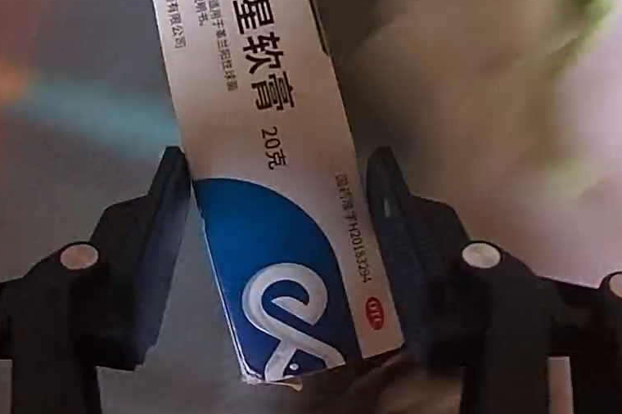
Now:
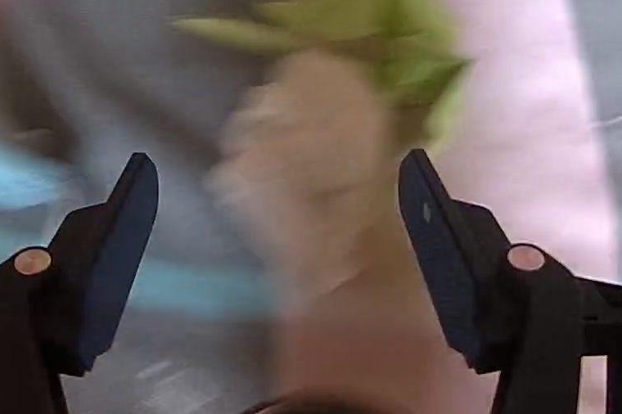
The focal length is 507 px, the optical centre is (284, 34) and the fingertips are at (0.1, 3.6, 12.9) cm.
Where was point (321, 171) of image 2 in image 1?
[489, 37]
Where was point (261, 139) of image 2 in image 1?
[423, 1]
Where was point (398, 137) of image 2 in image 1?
[562, 15]
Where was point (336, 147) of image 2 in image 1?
[505, 14]
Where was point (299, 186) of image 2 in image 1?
[466, 52]
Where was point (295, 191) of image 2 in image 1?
[462, 56]
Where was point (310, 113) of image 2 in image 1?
out of view
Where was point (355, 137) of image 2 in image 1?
[524, 7]
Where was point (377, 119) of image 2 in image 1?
out of view
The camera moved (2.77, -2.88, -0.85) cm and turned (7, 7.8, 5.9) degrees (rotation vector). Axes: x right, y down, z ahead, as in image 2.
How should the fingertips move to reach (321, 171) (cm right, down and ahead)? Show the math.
In image 1: (489, 37)
Lens distortion: too large to triangulate
Estimated depth ≈ 14.7 cm
Right of the camera = (x - centre x) * depth / focal length = (321 - 284) * 14.7 / 507 = 1.1 cm
Down from the camera = (y - centre y) * depth / focal length = (171 - 34) * 14.7 / 507 = 4.0 cm
From the fingertips = (right, down, depth) - fingertips = (1.1, 4.0, 14.7) - (0.1, 3.6, 12.9) = (1.0, 0.4, 1.8) cm
Between the fingers? no
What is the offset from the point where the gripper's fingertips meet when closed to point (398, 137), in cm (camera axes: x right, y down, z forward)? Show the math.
In image 1: (562, 15)
Lens distortion: too large to triangulate
Estimated depth ≈ 15.4 cm
Right of the camera ≈ 3.6 cm
Down from the camera ≈ 3.2 cm
From the fingertips = (right, down, depth) - fingertips = (3.6, 3.2, 15.4) - (0.1, 3.6, 12.9) = (3.5, -0.4, 2.5) cm
Between the fingers? no
